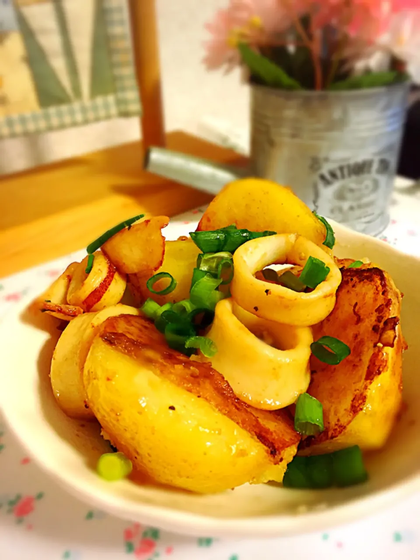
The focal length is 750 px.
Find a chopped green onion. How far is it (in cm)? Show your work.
Pixel: (224, 238)
Edge pixels: (194, 242), (275, 234)
Size in pixels = sqrt((275 - 194)**2 + (242 - 234)**2) = 81 px
True size ~ 2.7 cm
Depth = focal length * true size / size in pixels = 750 * 2.7 / 81 = 25.0 cm
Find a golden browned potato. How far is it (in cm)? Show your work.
Pixel: (179, 413)
Edge pixels: (88, 354), (281, 479)
Size in pixels = sqrt((281 - 88)**2 + (479 - 354)**2) = 230 px
True size ~ 6.3 cm
Depth = focal length * true size / size in pixels = 750 * 6.3 / 230 = 20.5 cm
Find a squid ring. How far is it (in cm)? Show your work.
Pixel: (261, 356)
Edge pixels: (215, 315), (300, 393)
Size in pixels = sqrt((300 - 215)**2 + (393 - 315)**2) = 115 px
True size ~ 3.4 cm
Depth = focal length * true size / size in pixels = 750 * 3.4 / 115 = 22.2 cm
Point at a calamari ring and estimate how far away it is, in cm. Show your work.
Pixel: (278, 294)
Edge pixels: (234, 259), (335, 303)
Size in pixels = sqrt((335 - 234)**2 + (303 - 259)**2) = 110 px
True size ~ 3.3 cm
Depth = focal length * true size / size in pixels = 750 * 3.3 / 110 = 22.5 cm
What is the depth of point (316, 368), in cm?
23.5
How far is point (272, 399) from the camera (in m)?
0.221
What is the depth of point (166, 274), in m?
0.249
